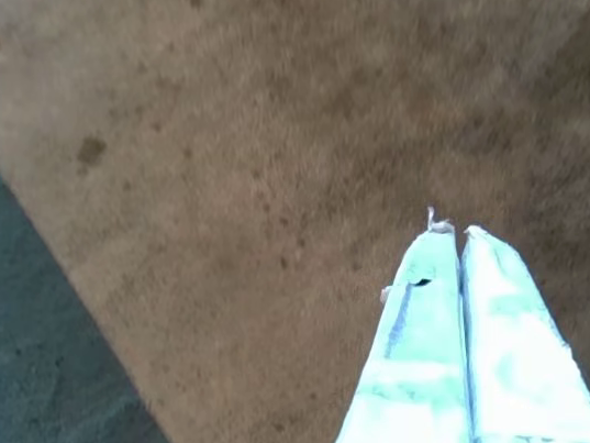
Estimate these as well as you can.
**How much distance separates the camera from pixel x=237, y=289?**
about 22 inches

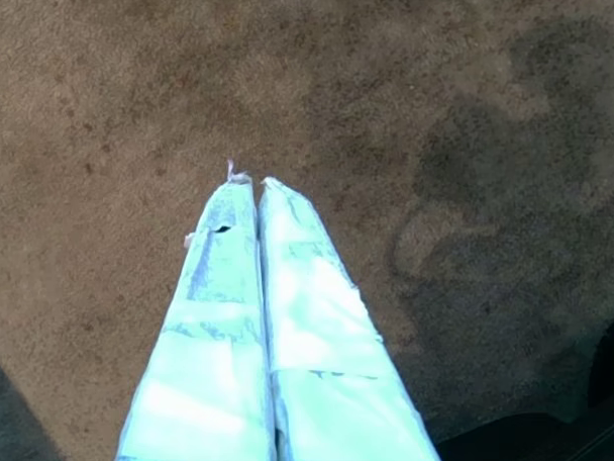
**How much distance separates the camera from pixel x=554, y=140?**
about 21 inches

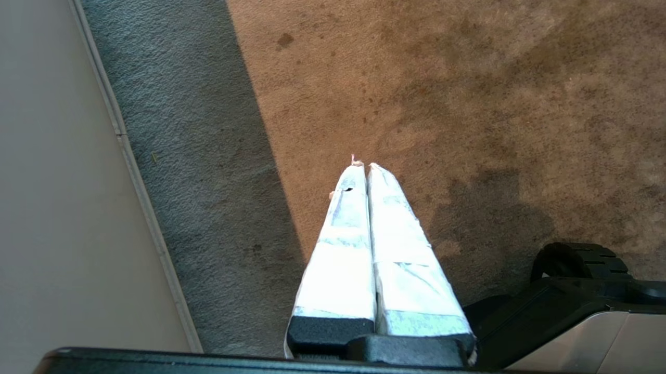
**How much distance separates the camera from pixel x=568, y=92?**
about 20 inches

